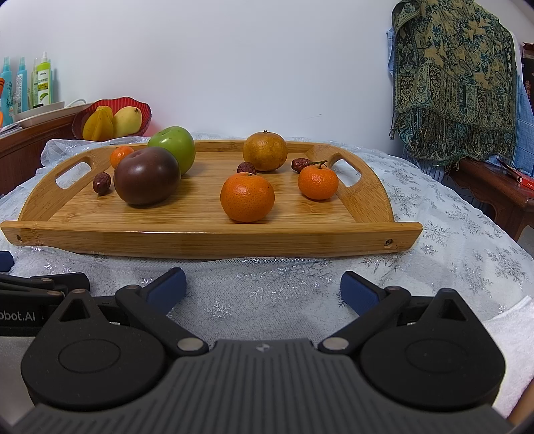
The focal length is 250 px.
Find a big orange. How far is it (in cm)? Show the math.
Pixel: (247, 195)
Endpoints: (220, 190), (273, 205)
Apparent size = √((273 − 220)² + (205 − 190)²) = 55 px
Physical size ≈ 4.3 cm
Depth = focal length × physical size ÷ apparent size = 250 × 4.3 ÷ 55 = 19.5 cm
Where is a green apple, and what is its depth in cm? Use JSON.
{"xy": [175, 139], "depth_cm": 25.2}
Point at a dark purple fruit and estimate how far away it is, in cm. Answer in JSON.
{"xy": [147, 175], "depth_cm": 19.9}
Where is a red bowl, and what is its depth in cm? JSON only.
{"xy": [78, 130], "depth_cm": 47.0}
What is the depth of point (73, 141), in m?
0.388
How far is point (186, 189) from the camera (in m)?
0.254
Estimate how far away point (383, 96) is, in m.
0.652
